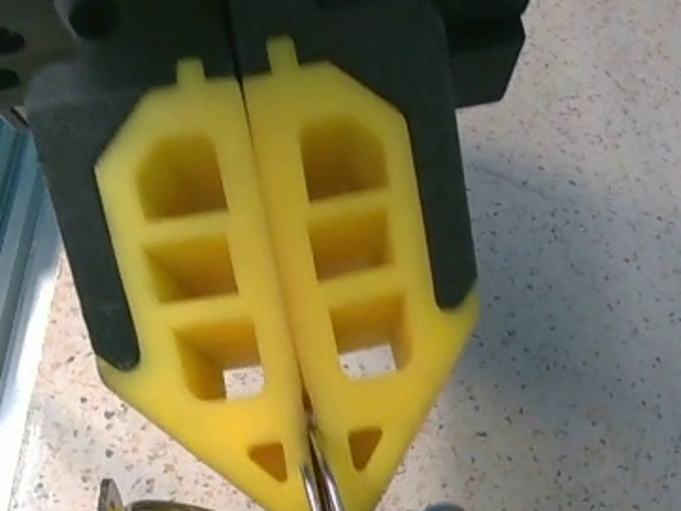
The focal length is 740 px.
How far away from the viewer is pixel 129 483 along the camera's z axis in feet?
0.919

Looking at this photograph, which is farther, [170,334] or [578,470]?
[578,470]

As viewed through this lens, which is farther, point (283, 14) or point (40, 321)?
point (40, 321)

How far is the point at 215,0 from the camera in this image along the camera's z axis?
10.2 centimetres

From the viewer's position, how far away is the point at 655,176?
40.8 centimetres

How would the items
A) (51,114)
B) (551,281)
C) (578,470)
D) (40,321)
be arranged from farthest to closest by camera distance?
(551,281) > (40,321) > (578,470) > (51,114)

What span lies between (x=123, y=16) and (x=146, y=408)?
5.2 cm

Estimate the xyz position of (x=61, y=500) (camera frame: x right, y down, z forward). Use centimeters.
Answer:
(-10.5, 9.3, 27.4)

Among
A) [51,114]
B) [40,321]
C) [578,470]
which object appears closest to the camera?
[51,114]

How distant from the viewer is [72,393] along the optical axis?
0.301m

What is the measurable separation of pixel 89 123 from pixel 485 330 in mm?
265

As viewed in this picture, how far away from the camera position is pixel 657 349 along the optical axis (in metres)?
0.339

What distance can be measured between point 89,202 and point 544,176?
0.337 m

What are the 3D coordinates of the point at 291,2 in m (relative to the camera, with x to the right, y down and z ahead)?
(-0.006, -0.032, 0.097)

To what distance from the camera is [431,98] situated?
3.85 inches

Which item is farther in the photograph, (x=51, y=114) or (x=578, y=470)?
(x=578, y=470)

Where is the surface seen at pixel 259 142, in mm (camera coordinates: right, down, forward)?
(-10, -14, 97)

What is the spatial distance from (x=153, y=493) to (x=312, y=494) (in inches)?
7.95

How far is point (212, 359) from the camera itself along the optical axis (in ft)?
0.347

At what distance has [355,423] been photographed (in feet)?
0.324

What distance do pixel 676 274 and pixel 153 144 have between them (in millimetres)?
334

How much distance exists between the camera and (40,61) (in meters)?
0.118
